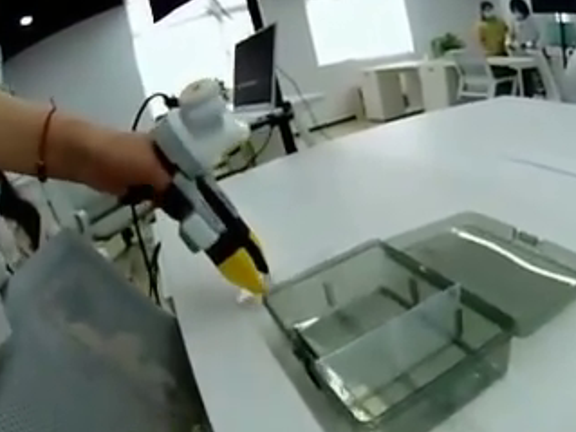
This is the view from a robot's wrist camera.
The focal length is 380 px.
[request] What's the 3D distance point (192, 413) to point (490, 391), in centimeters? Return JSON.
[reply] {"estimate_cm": 23.6}
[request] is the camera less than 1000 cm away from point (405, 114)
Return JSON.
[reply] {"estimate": true}
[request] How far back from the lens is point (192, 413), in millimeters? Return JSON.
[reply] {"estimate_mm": 284}
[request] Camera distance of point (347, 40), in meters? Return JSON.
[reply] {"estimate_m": 5.120}
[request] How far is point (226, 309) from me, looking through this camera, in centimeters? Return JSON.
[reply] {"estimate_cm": 39.3}
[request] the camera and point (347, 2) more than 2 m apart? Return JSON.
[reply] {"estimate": true}
